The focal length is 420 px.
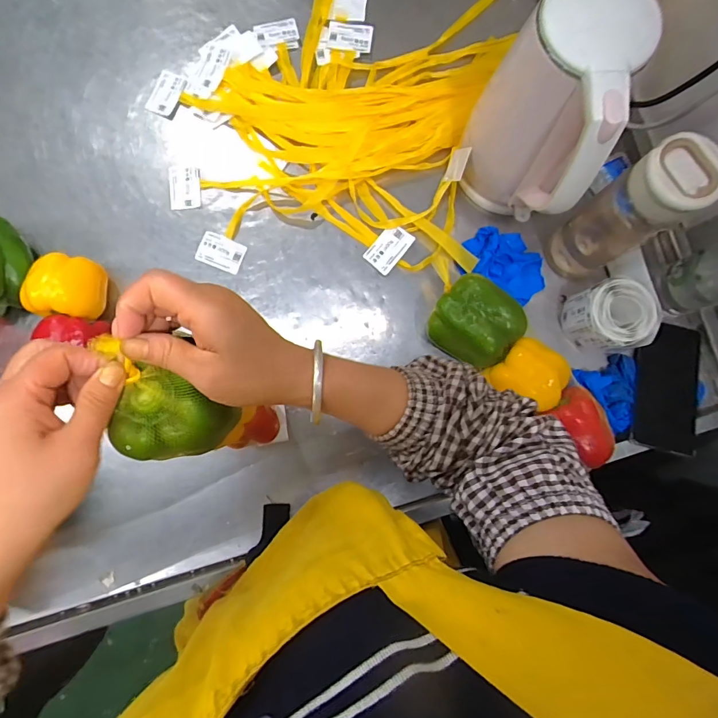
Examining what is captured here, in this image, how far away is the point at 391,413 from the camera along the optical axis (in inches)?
12.50

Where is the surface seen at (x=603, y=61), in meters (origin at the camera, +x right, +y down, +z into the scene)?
(0.210, -0.255, 0.360)

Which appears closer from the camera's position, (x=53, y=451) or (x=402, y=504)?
(x=53, y=451)

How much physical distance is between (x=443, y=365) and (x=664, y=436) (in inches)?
16.28

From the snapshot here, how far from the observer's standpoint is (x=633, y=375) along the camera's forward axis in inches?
21.25

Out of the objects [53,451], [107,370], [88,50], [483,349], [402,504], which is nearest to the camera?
[53,451]

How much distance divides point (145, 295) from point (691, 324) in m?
0.659

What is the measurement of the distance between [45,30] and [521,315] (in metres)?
0.758

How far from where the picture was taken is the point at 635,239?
478 mm

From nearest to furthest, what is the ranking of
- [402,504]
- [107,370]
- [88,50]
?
[107,370] → [402,504] → [88,50]

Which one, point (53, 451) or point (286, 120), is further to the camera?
point (286, 120)

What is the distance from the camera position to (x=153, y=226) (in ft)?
1.835

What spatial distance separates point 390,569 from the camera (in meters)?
0.244

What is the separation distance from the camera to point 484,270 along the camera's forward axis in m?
0.552

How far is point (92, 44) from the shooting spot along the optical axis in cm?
58.9

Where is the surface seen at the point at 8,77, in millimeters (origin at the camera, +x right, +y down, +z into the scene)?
(-480, -386, 575)

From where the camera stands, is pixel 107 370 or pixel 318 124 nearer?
pixel 107 370

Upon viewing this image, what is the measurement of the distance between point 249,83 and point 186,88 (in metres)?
0.092

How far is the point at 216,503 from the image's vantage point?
0.524 metres

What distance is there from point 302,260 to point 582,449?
409 mm

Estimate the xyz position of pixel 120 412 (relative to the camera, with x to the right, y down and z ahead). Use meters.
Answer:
(-0.162, 0.037, 0.286)

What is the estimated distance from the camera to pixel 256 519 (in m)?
0.521

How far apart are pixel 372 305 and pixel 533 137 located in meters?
0.260
